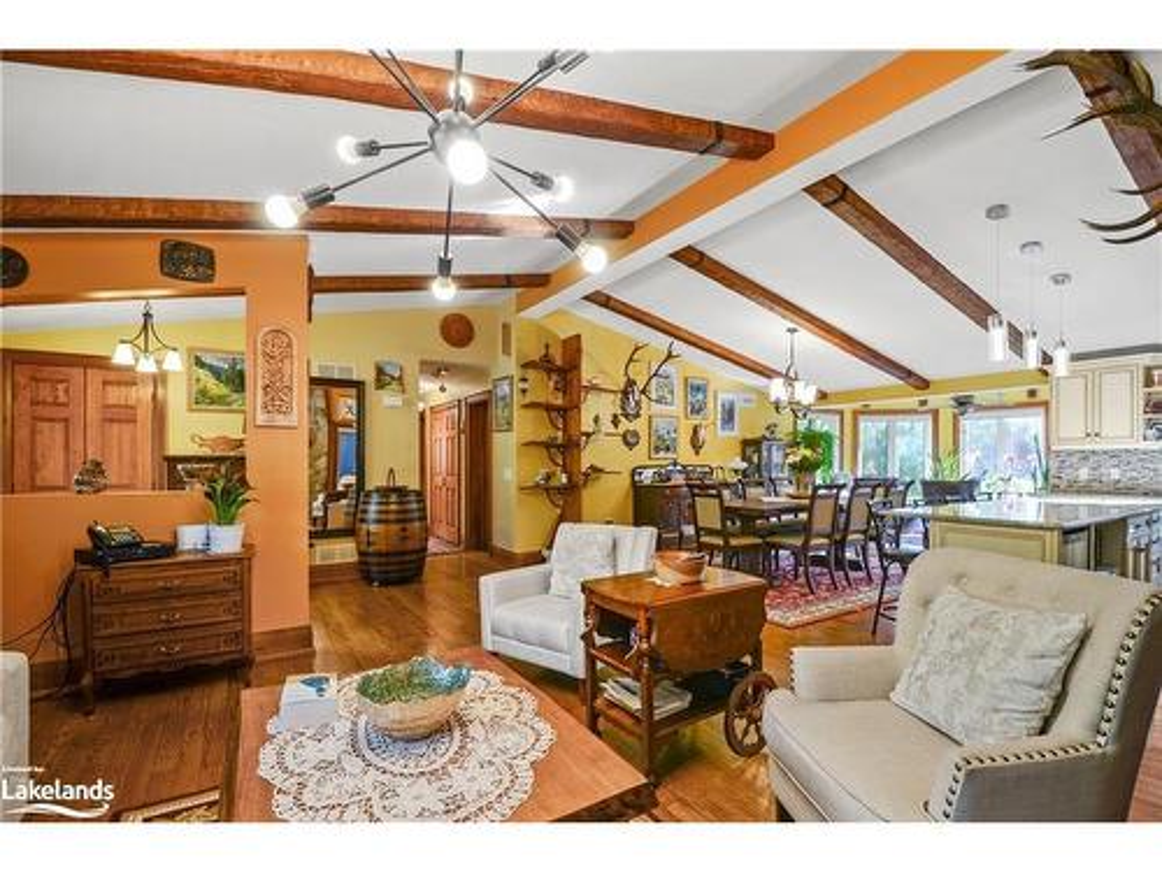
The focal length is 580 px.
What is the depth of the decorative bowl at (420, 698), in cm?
152.8
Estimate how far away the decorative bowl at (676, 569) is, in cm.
240.8
